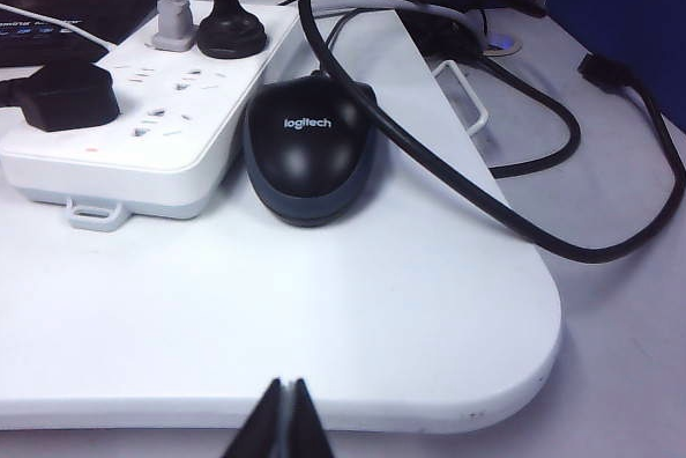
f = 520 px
**In which lateral direction, left or right, does the power strip @ (146,123) sit relative to the gripper?**
Left.

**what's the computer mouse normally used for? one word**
Pointing

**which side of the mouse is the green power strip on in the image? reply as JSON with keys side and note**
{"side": "left", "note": "the power strip is white, not green"}

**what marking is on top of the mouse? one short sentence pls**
It has the word "logitech" in light lettering.

